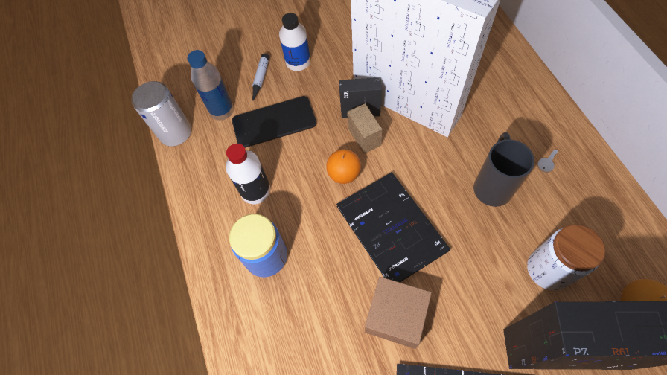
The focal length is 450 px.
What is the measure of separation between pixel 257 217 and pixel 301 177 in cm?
17.2

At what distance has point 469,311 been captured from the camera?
70.7 centimetres

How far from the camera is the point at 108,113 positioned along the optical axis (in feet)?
6.41

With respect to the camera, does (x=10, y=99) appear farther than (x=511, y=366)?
Yes

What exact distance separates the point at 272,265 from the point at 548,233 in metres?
0.46

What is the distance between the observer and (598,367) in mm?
631

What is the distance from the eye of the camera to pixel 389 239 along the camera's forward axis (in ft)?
2.48

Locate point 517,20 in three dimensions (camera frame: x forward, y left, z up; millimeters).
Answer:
(939, -384, 349)

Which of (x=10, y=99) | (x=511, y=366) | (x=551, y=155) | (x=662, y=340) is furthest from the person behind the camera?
(x=10, y=99)

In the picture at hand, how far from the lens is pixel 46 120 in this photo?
196.0 centimetres

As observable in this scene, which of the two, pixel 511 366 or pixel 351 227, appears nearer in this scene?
pixel 511 366

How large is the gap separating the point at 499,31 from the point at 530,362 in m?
0.67

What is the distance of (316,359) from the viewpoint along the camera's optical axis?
690 millimetres

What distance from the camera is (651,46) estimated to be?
1931 mm

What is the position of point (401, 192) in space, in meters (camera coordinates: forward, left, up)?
(0.791, -0.120, -0.008)

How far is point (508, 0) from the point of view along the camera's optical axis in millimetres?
944

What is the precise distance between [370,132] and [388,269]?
9.41 inches

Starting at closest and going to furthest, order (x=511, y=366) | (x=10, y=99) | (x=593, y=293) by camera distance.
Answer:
(x=511, y=366) < (x=593, y=293) < (x=10, y=99)

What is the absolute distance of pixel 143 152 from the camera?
1857mm

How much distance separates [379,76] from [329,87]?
134mm

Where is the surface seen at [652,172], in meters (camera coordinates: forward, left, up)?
(0.745, -0.527, 0.025)

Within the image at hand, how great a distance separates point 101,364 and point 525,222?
142.7 centimetres

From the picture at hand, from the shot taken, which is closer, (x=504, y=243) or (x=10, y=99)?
(x=504, y=243)
